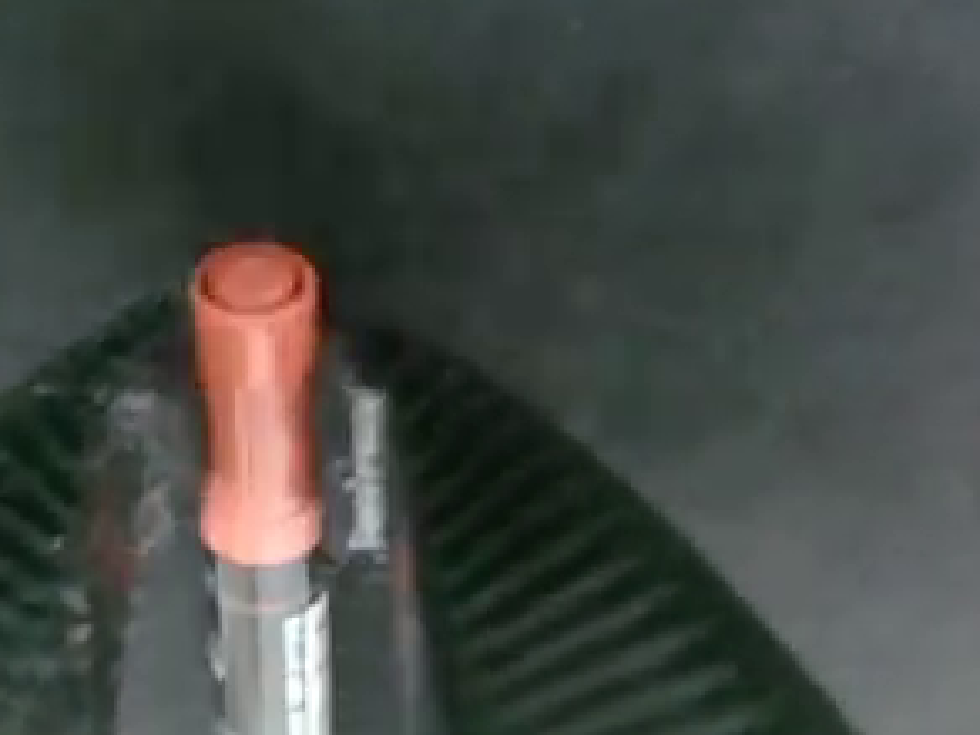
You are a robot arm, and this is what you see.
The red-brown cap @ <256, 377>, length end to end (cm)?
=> 2.8 cm
